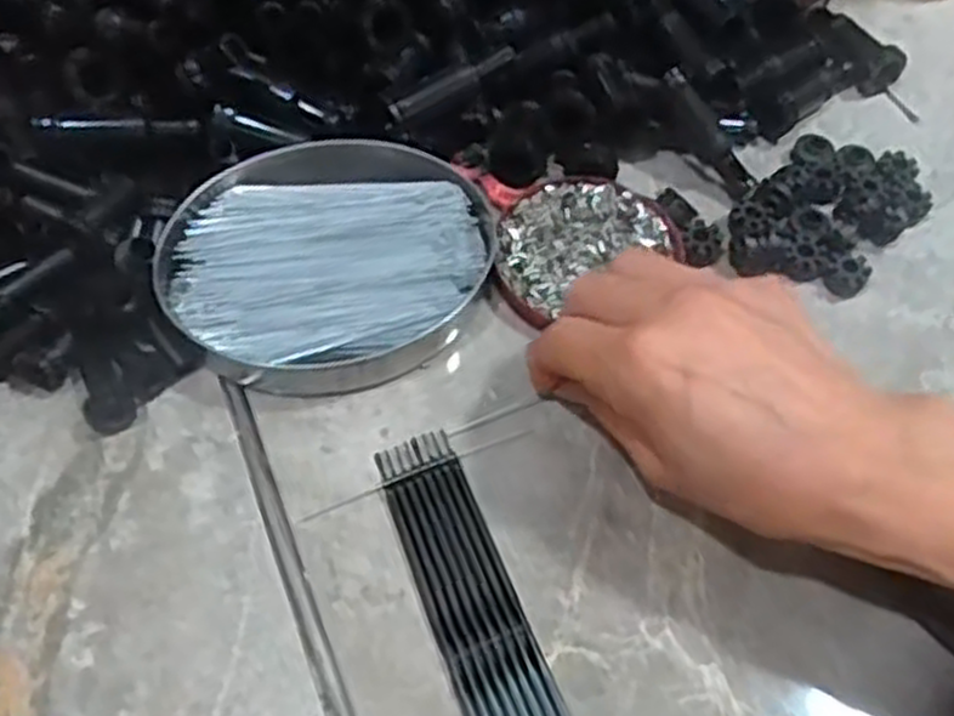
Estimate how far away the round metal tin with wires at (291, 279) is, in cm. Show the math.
Edges: (150, 270), (491, 270)
Actual span ~ 14.2 cm
Apparent span = 491 - 150 = 341 px
Focal length ~ 940 px
Depth = focal length * actual span / apparent span = 940 * 14.2 / 341 = 39.1 cm
